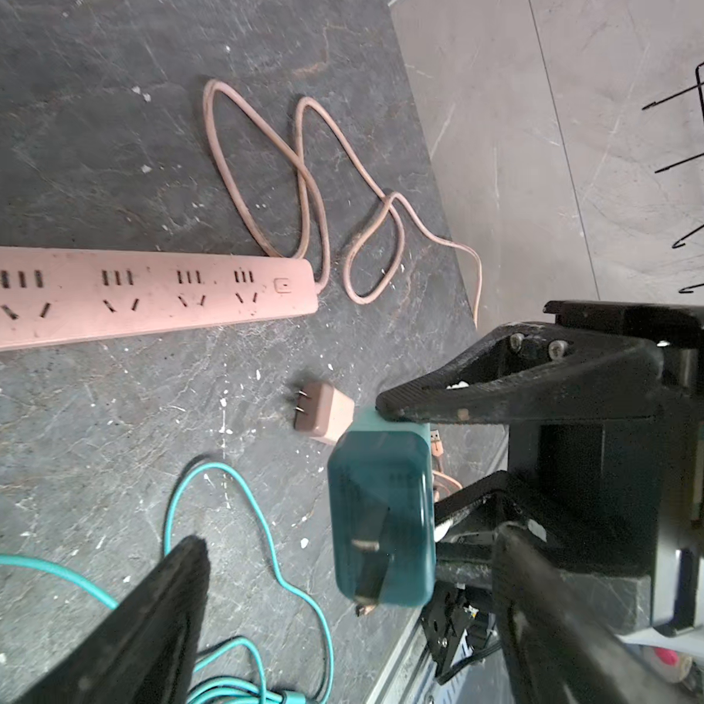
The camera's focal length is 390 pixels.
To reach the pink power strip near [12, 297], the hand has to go left.
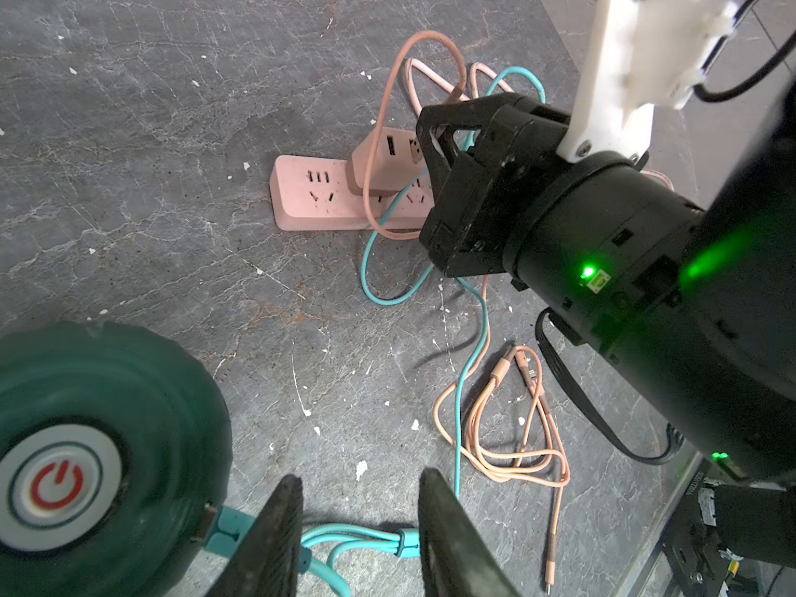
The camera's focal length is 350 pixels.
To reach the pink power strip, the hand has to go left.
